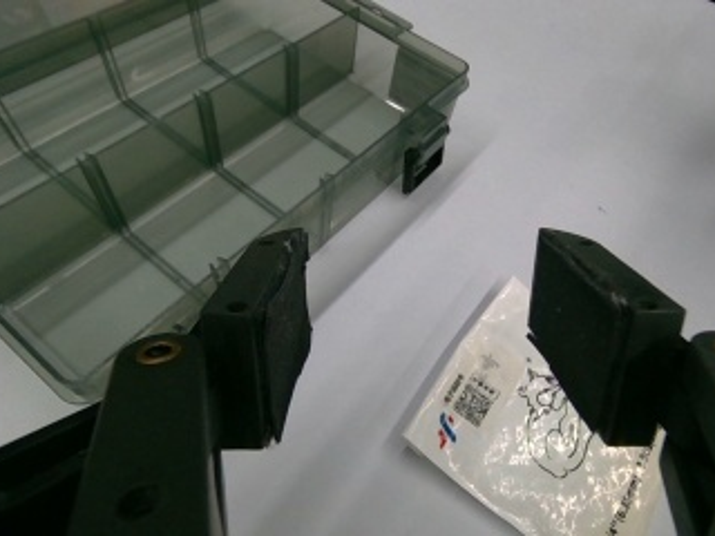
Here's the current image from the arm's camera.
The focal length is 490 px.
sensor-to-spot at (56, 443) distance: 2.7 inches
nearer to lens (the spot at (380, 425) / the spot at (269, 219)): the spot at (380, 425)
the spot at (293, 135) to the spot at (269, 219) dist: 2.1 inches
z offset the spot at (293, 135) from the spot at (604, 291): 6.3 inches
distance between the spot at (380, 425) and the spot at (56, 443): 4.5 inches
